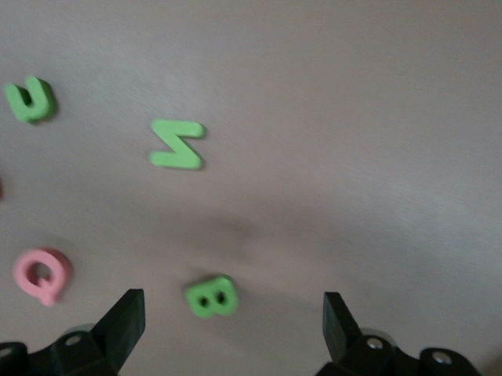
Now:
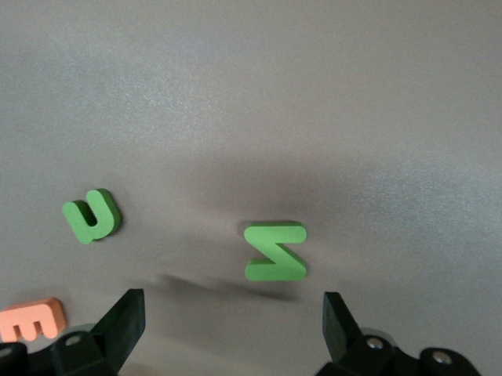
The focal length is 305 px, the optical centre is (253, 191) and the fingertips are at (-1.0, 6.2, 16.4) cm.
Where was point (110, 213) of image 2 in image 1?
[47, 100]
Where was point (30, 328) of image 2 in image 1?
out of view
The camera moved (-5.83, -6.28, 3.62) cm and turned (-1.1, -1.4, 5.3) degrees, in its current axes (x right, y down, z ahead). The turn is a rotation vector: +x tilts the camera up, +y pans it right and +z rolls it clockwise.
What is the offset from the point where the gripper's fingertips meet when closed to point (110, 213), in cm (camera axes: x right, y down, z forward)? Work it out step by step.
Same point in image 1: (47, 100)
Lens distortion: small
Corrected for the turn = (47, 100) rotated by (1.1, 1.4, -5.3) degrees = (49, 114)
Parallax in y = 114 − 213 = -99 px
Pixels from centre = 114 − 191 = -77 px
Depth = (focal length × move down − pixels from centre × move ahead) ÷ parallax = (305 × (-6.28) − (-77) × 3.62) ÷ (-99) = (-1915.4 − (-278.74)) ÷ (-99) = -1636.66 ÷ (-99) = 16.5 cm
Right of the camera = (x − centre x) × depth ÷ focal length = (110 − 253) × 16.5 ÷ 305 = -7.7 cm
Down from the camera = (y − centre y) × depth ÷ focal length = (213 − 191) × 16.5 ÷ 305 = 1.2 cm
Offset = (right, down, depth) − fingertips = (-7.7, 1.2, 16.5) − (-1.0, 6.2, 16.4) = (-6.7, -5.0, 0.1) cm
Between the fingers? no
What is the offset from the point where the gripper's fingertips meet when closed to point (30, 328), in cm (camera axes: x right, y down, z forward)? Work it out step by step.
Same point in image 1: out of view, so can't triangulate
Depth by eye ≈ 16.6 cm
Right of the camera ≈ -12.2 cm
Down from the camera ≈ 7.6 cm
Offset = (right, down, depth) − fingertips = (-12.2, 7.6, 16.6) − (-1.0, 6.2, 16.4) = (-11.2, 1.4, 0.2) cm
Between the fingers? no
